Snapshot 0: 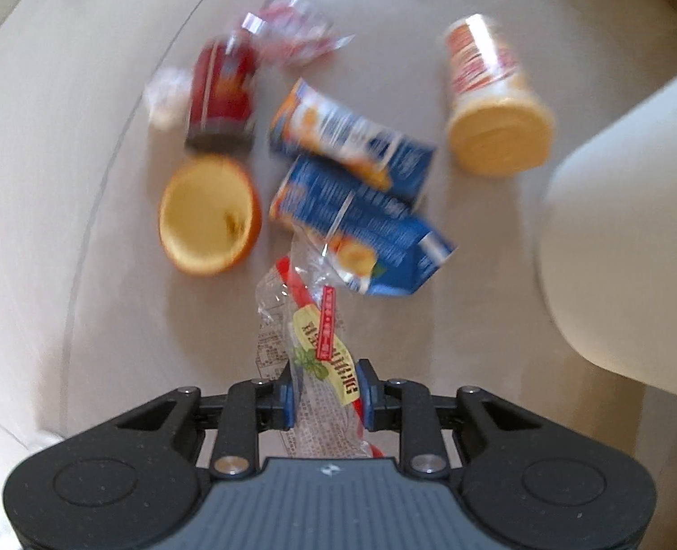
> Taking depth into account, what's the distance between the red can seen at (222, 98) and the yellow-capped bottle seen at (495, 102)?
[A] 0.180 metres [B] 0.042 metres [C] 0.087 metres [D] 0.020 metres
[A] 0.180 metres
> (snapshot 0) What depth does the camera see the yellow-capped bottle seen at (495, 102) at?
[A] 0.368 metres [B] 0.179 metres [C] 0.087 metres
[B] 0.179 metres
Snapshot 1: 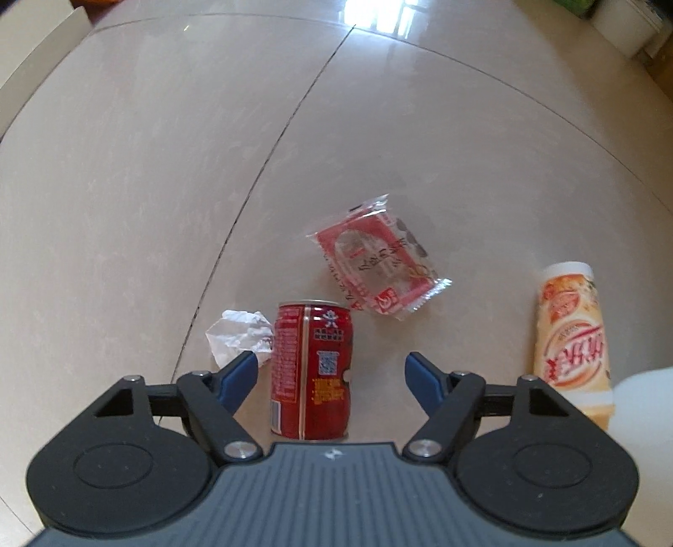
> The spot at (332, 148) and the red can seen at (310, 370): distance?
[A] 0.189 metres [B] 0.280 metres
[A] 0.189 metres
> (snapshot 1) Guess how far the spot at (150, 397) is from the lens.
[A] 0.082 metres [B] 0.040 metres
[A] 0.082 metres
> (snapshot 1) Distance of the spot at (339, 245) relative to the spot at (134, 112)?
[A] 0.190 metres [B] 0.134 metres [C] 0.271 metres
[C] 0.271 metres
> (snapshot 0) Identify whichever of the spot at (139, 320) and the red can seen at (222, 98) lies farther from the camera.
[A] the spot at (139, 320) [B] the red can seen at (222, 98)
[A] the spot at (139, 320)
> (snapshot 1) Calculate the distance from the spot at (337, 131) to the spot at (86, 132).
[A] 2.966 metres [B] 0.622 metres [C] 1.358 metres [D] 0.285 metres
[D] 0.285 metres
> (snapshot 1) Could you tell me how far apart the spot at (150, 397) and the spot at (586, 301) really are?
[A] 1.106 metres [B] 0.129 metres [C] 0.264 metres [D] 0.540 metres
[C] 0.264 metres
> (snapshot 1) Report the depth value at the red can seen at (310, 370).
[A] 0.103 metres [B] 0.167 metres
[B] 0.167 metres
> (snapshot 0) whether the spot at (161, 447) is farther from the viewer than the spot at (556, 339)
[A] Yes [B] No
[B] No
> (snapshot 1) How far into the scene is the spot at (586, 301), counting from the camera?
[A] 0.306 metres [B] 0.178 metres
[B] 0.178 metres
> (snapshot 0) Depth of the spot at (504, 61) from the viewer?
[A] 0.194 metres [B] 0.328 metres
[A] 0.194 metres
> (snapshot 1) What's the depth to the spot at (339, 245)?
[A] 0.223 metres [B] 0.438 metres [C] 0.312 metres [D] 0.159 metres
[A] 0.223 metres
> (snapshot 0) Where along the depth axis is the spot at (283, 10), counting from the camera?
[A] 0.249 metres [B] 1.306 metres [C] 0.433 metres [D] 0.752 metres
[A] 0.249 metres
